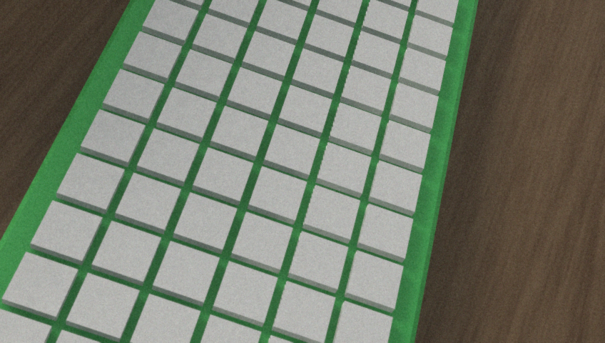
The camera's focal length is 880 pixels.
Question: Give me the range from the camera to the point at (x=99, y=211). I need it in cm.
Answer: 27.2 cm.

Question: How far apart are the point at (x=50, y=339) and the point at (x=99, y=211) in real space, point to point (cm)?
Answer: 4.4 cm.

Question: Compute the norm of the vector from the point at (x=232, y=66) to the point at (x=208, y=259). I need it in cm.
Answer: 8.1 cm.

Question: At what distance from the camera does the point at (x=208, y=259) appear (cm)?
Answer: 26.9 cm.

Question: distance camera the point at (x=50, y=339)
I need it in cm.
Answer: 24.7 cm.

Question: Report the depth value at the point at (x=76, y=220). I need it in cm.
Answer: 26.6 cm.

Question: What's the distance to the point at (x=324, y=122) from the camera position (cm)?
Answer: 30.9 cm.

